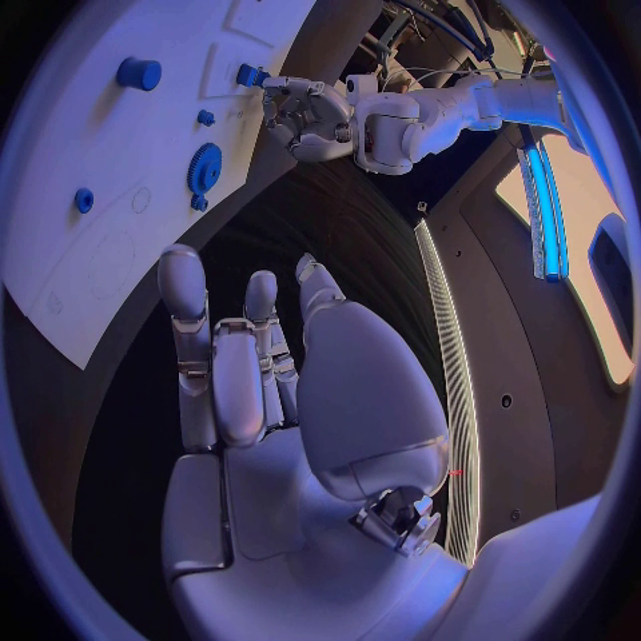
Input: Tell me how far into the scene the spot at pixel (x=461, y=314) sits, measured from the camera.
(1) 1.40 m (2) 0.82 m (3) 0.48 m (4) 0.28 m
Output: (1)
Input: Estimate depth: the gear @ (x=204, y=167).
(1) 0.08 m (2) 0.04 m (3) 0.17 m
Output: (3)
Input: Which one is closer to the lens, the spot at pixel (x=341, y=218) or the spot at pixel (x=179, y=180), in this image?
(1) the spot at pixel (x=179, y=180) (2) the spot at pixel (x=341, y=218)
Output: (1)
